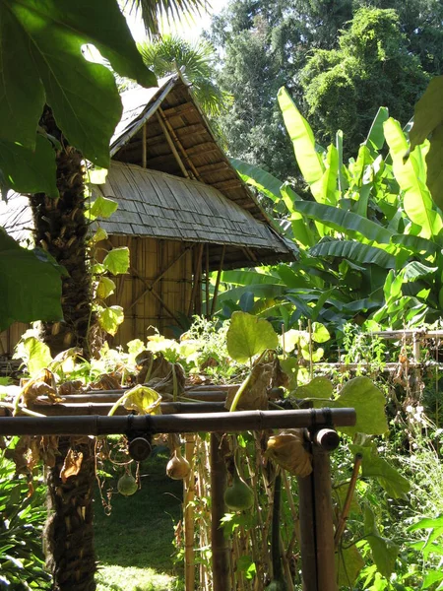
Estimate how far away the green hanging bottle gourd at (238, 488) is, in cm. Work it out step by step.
Edge pixels: (236, 470), (236, 510)
Real size ~ 7.9 cm
Size in the image = 510 - 470 = 40 px
Focal length ~ 670 px
Distance from the camera = focal length * real size / size in the image = 670 * 7.9 / 40 = 132.3 cm
